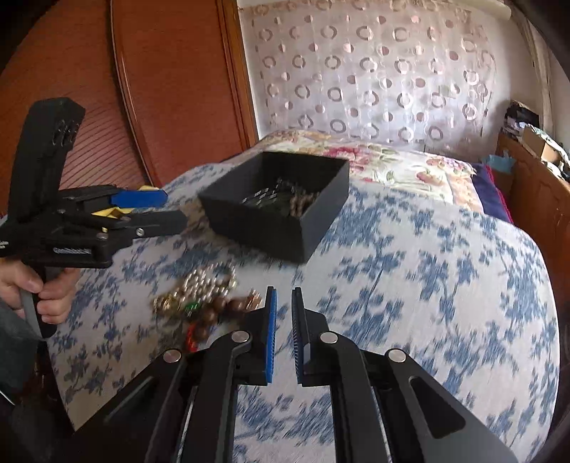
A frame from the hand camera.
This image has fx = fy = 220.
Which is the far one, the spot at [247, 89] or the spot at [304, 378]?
The spot at [247, 89]
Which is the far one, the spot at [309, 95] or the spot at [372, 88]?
The spot at [309, 95]
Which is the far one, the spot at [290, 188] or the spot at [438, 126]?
The spot at [438, 126]
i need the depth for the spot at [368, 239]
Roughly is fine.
Approx. 0.2 metres
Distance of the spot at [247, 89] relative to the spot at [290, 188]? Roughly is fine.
Approx. 2.2 metres
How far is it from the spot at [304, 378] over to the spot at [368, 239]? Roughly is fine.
Approx. 0.2 metres
